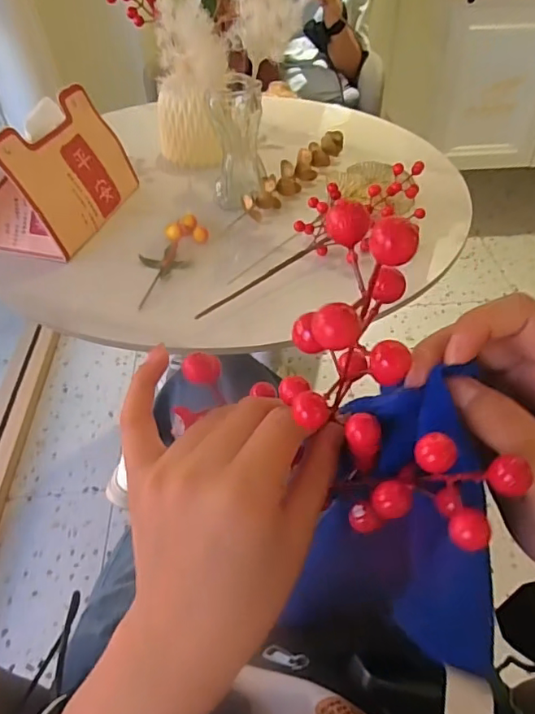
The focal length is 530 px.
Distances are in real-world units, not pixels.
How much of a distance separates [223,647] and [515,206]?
7.405 ft

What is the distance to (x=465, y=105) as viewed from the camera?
5.591ft

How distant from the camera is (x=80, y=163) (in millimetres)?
669

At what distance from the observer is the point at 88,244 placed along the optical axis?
65.8 cm

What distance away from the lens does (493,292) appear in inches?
67.68

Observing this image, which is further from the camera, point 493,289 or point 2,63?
point 493,289

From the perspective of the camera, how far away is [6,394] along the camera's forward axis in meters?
1.35

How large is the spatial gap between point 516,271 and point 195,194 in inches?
55.34

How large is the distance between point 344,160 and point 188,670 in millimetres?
781

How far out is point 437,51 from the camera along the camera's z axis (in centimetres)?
168.1

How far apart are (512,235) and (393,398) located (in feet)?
6.46

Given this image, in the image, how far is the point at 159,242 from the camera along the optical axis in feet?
2.17

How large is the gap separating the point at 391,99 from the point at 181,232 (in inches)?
71.93

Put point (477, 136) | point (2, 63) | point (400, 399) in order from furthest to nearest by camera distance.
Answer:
point (477, 136)
point (2, 63)
point (400, 399)

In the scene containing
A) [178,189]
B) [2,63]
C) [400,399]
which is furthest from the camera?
[2,63]

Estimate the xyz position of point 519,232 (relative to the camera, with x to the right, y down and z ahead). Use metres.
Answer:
(0.920, -0.453, 1.950)

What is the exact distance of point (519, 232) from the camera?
1.96 meters

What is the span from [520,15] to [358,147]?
1.06m

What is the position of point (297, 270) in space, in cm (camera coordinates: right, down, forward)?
(3.5, -9.9, 61.3)

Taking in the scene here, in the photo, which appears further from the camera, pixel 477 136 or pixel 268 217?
pixel 477 136

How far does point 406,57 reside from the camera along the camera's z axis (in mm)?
1986

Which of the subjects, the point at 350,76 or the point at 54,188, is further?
the point at 350,76

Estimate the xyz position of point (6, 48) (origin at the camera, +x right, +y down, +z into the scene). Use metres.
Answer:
(-0.582, -0.689, 1.192)
